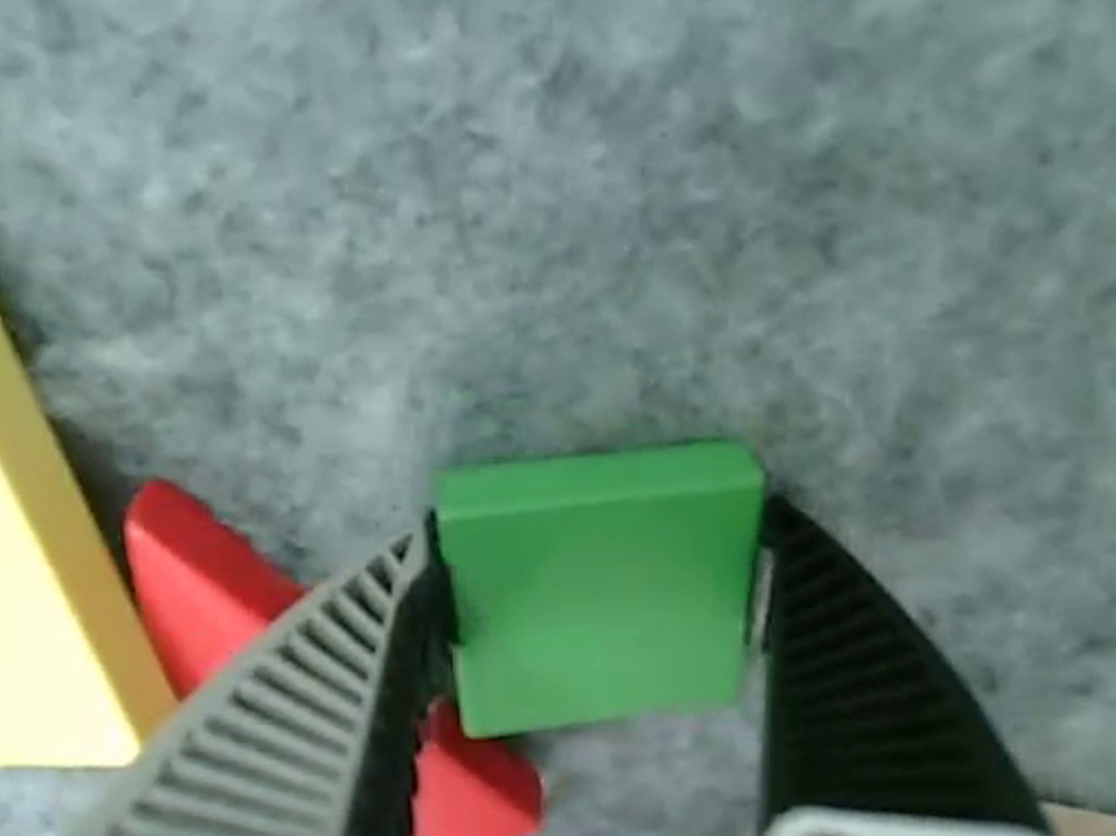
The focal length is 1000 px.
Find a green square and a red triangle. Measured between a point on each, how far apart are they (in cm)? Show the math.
Green square: at (600, 579), depth ≈ 11.2 cm
Red triangle: at (218, 588), depth ≈ 11.6 cm
Difference in the image plane ≈ 4.4 cm
Depth difference = 11.6 - 11.2 = 0.4 cm
Straight-line distance = sqrt(difference in the image plane^2 + depth difference^2) = sqrt(4.4^2 + 0.4^2) = 4.4 cm
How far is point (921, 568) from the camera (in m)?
0.12
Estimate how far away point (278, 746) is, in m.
0.09
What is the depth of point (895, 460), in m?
0.11
